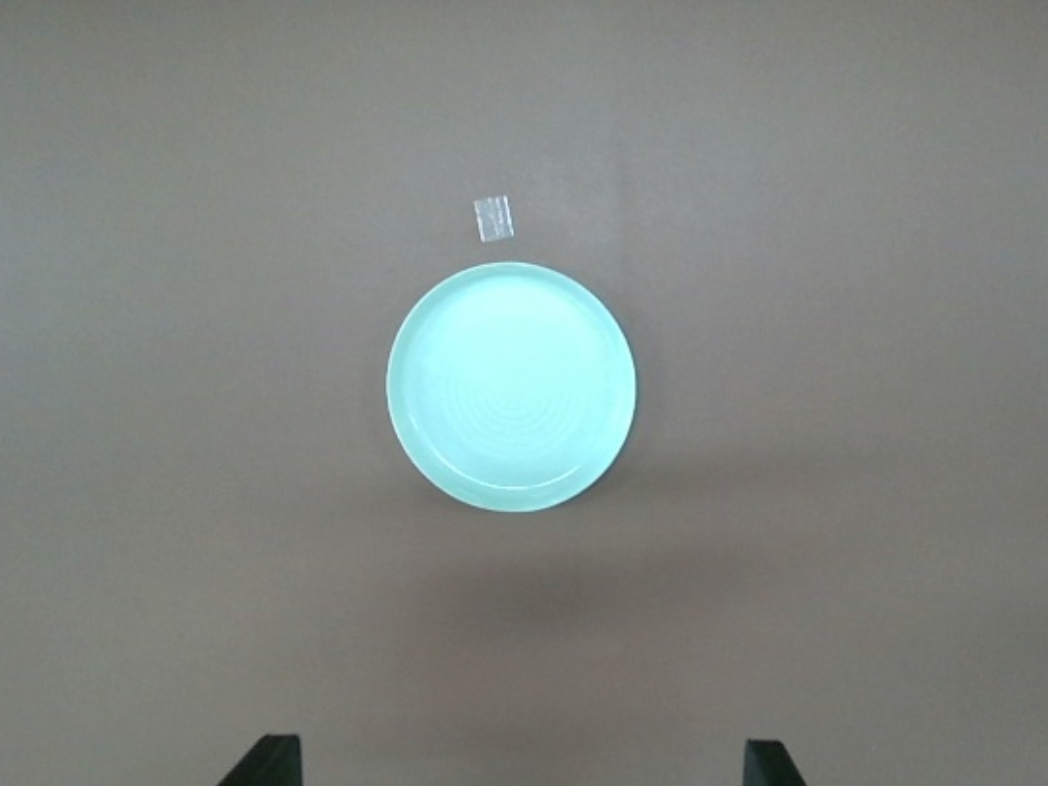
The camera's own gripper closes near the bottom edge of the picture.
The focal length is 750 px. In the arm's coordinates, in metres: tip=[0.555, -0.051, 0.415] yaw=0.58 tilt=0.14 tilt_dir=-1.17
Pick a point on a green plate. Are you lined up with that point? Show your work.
Green plate: at (510, 387)
Spot straight below the gripper: (571, 428)
Error right in the image: about -0.046 m
Error up in the image: about 0.032 m
Image right, in the arm's axes = (cos(yaw), sin(yaw)) = (cos(0.58), sin(0.58)) = (0.836, 0.548)
Image up, in the arm's axes = (-sin(yaw), cos(yaw)) = (-0.548, 0.836)
Move = error right * image right + error up * image up = -0.046 * (0.836, 0.548) + 0.032 * (-0.548, 0.836) = (-0.056, 0.002) m
New position = tip + move = (0.555, -0.051) + (-0.056, 0.002) = (0.499, -0.049) m
Length of the move = sqrt((-0.056)^2 + 0.002^2) = 0.056 m
Lined up (within 0.02 m)? 0.056 >= 0.02, so no
